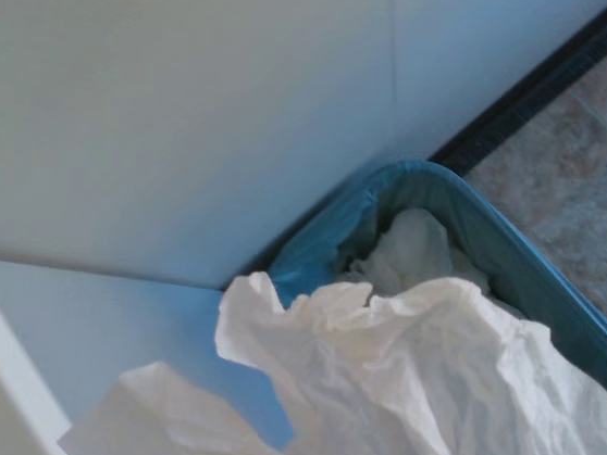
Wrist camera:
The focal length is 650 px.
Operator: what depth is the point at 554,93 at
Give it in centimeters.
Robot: about 107.5cm
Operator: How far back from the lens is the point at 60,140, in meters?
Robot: about 0.305m
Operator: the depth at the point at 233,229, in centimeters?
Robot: about 59.7cm
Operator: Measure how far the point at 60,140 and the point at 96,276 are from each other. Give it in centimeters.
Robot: about 17.4cm
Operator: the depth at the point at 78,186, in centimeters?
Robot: about 34.9cm
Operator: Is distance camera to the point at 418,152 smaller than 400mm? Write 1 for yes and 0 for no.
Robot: 0
